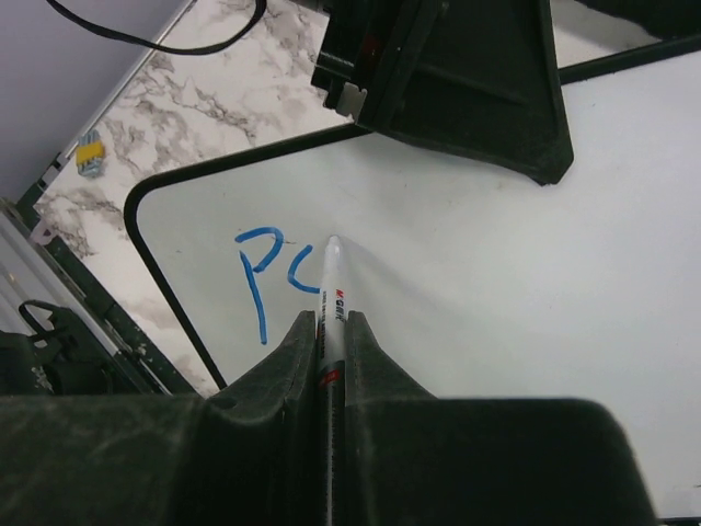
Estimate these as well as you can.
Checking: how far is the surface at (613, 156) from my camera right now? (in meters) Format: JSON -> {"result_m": 0.165}
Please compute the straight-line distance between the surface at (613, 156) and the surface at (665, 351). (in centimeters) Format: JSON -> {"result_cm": 11.3}
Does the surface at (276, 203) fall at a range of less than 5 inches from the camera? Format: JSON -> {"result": false}
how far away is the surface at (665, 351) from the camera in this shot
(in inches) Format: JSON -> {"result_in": 8.4}
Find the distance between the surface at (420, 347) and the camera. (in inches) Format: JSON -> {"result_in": 8.7}
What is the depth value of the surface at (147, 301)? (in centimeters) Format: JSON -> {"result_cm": 43.6}
